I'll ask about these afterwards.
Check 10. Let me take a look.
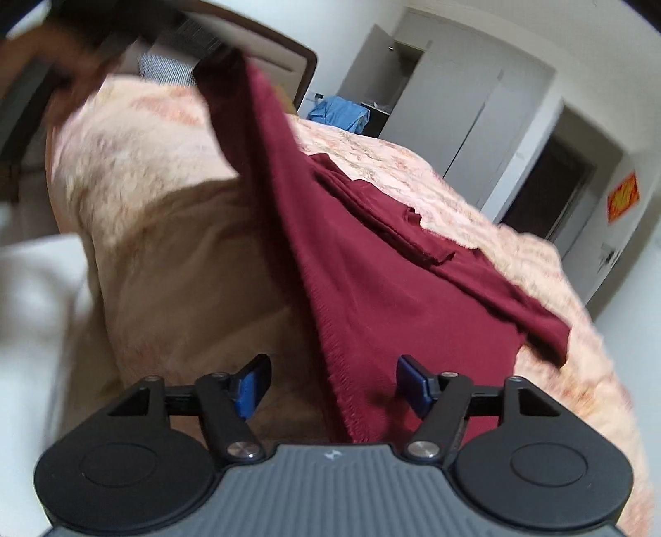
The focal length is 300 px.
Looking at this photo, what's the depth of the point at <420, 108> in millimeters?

roughly 2653 mm

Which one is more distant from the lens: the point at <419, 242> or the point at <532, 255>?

the point at <532, 255>

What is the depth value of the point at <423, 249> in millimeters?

roughly 371 mm

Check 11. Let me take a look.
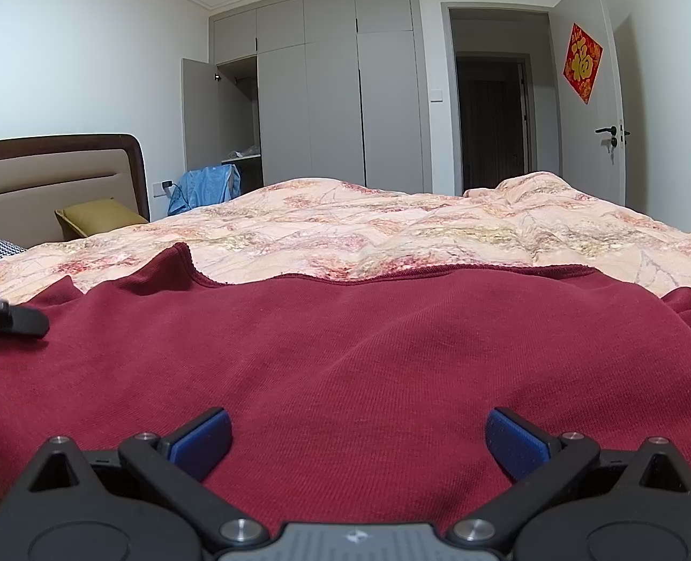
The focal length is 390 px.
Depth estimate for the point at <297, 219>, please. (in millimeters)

roughly 991 mm

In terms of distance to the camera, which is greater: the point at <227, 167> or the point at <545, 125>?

the point at <545, 125>

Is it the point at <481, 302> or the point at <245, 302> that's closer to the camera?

the point at <481, 302>

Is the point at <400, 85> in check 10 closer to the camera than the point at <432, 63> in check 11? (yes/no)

no

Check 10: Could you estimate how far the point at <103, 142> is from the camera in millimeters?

roughly 309 mm

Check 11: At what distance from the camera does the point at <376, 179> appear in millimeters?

roughly 2860 mm

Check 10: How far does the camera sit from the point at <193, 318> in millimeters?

roughly 181 mm

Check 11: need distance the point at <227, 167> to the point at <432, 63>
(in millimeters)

roughly 1659 mm

